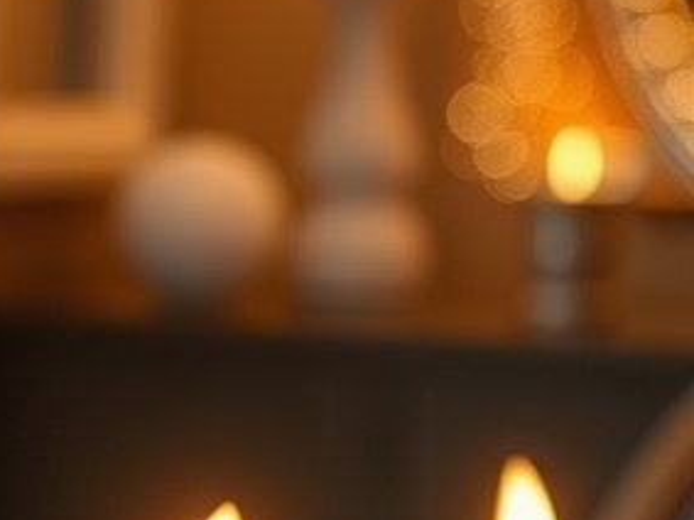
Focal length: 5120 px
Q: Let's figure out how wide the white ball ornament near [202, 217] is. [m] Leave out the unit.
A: 0.097
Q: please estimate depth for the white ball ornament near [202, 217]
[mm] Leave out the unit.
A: 2863
